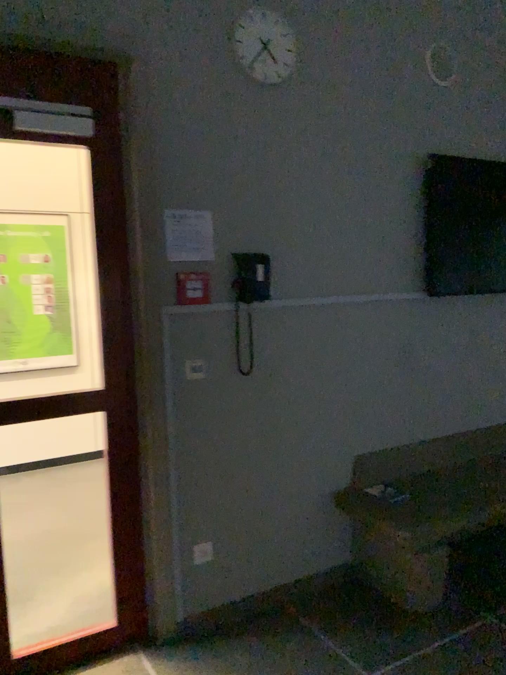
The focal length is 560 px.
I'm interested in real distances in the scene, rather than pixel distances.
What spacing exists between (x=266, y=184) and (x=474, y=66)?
5.06 feet

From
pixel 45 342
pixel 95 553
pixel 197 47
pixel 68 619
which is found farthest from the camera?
pixel 45 342

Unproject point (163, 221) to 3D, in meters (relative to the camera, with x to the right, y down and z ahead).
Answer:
(-0.36, -0.45, 2.30)

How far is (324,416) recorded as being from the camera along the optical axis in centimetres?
276

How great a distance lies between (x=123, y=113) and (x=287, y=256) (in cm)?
93

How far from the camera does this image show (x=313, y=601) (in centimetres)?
260

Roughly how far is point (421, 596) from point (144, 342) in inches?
65.3

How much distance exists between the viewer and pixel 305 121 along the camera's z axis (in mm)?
2600

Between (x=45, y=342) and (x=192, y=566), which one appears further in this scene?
(x=45, y=342)

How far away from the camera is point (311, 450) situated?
273 cm

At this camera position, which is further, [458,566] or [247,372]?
[458,566]

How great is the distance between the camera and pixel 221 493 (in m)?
2.50

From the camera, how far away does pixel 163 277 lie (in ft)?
7.58

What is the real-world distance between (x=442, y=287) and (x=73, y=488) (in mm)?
2928

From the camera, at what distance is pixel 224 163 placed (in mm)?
2412

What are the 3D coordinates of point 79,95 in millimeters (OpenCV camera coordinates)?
(-660, -897, 2137)

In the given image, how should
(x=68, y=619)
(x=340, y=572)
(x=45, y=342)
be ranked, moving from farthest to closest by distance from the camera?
(x=45, y=342) → (x=340, y=572) → (x=68, y=619)

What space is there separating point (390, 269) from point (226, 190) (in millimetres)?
1004

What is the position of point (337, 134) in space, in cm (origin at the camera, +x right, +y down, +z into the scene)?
(41, -94, 269)

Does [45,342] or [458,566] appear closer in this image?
[458,566]

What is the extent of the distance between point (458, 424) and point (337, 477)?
88cm

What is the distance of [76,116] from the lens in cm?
211

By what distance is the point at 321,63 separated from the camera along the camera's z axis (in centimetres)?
261
